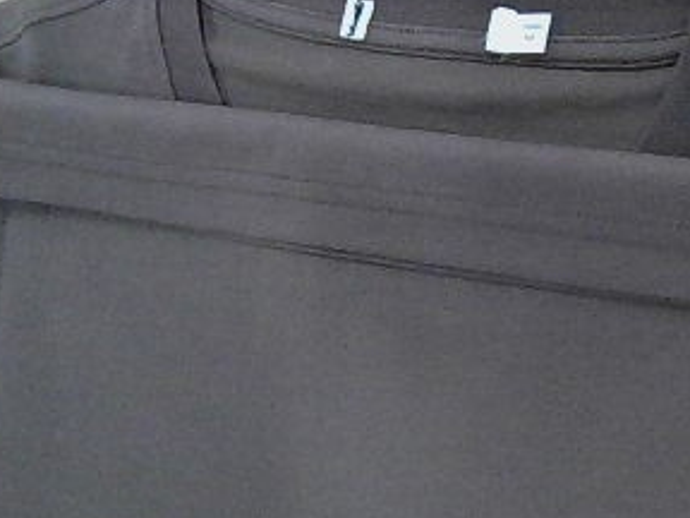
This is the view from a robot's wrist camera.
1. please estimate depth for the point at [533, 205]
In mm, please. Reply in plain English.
Along the camera's viewing axis, the point at [533, 205] is 312 mm out.
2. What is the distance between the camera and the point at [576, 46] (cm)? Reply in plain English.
From where the picture was taken, the point at [576, 46] is about 31.2 cm away.
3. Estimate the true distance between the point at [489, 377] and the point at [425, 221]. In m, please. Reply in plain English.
The direct distance between the point at [489, 377] and the point at [425, 221] works out to 0.050 m.
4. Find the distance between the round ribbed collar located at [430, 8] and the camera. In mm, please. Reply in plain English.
The distance from the camera to the round ribbed collar located at [430, 8] is 334 mm.
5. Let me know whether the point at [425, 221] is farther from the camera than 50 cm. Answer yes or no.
no
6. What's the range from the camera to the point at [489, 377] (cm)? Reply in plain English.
The depth of the point at [489, 377] is 32.6 cm.
